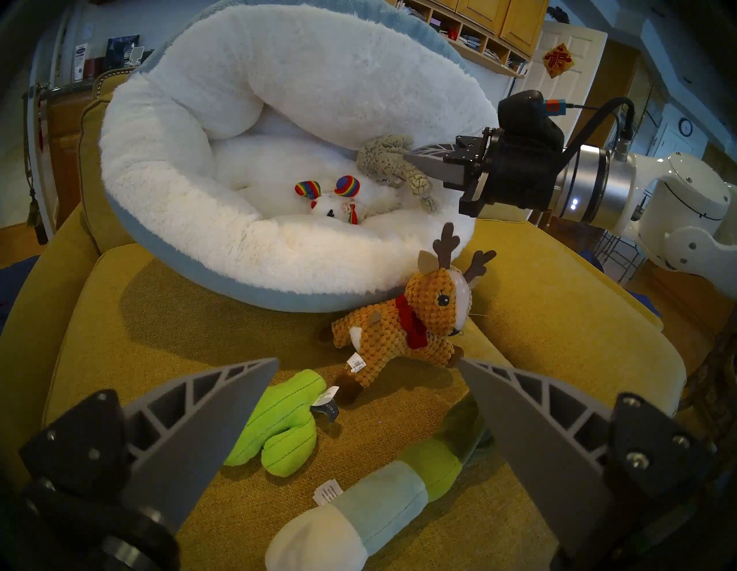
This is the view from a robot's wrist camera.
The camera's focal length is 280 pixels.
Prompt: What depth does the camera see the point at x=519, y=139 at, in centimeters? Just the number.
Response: 23.8

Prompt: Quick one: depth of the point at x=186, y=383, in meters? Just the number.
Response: 0.076

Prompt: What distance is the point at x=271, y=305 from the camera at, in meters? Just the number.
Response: 0.275

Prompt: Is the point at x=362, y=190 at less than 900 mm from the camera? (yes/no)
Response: yes

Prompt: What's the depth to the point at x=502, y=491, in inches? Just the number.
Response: 8.7

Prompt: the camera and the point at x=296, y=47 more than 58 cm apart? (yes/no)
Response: no

